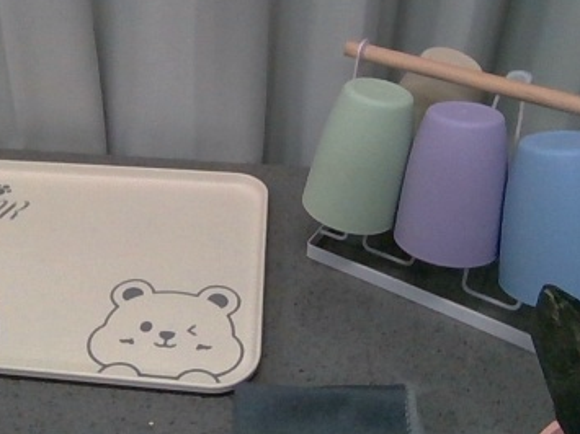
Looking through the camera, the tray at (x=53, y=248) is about 0.561 m away.
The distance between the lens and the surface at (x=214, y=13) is 0.607 m.
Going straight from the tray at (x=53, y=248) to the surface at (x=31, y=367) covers 0.145 m.
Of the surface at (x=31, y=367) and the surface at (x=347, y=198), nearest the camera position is the surface at (x=31, y=367).
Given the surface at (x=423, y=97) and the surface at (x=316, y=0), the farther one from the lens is the surface at (x=316, y=0).
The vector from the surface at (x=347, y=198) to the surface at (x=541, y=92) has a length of 0.156 m.
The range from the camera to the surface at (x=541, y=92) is 0.481 m.
